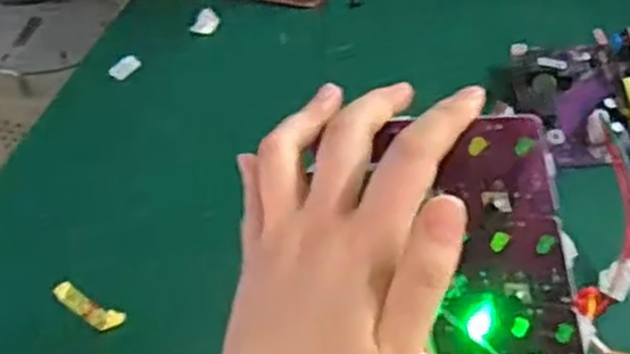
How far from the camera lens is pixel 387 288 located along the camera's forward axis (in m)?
0.309

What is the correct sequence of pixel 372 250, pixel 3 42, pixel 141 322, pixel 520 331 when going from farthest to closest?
pixel 3 42 > pixel 141 322 > pixel 520 331 > pixel 372 250

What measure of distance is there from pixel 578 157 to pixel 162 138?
295 mm

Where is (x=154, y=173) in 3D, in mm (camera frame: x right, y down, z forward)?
(-114, -3, 583)

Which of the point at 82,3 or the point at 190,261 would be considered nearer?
the point at 190,261

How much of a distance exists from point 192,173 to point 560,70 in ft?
0.882

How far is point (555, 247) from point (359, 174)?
90 mm

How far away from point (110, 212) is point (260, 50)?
0.175 m

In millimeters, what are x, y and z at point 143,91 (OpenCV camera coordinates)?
(-132, -66, 627)

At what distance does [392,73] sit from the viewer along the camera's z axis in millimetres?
616

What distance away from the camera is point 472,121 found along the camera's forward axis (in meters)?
0.337

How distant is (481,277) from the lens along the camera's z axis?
1.261 ft

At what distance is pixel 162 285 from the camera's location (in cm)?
53.6

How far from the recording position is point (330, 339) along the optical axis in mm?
307

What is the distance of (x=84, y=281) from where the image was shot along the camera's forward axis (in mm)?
534

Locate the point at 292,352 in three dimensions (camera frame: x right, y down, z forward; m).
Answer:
(-0.008, 0.064, 0.310)

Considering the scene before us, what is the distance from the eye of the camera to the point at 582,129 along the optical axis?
56.1 cm

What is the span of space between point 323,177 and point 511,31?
0.346 meters

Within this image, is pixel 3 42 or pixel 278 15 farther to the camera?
pixel 3 42

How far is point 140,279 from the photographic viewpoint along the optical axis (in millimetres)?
538

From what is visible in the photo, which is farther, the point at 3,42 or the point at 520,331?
the point at 3,42

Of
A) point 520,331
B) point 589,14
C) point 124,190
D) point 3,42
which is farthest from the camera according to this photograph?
point 3,42
